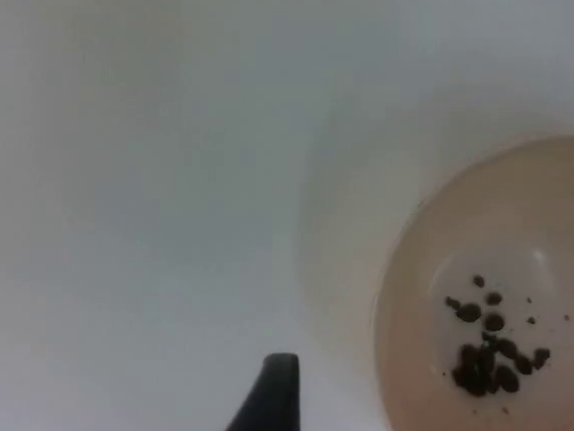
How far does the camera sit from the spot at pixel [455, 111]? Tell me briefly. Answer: 27.4 centimeters or so.
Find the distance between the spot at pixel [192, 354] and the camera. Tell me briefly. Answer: 26.8 centimeters from the camera.
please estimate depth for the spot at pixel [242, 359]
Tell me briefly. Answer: Maybe 27.0 centimeters.
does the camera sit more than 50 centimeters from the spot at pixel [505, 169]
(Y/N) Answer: N
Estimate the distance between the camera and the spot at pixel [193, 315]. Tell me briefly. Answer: 26.8 centimeters or so.
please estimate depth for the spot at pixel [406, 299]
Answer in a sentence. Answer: It's 27.3 centimeters away.
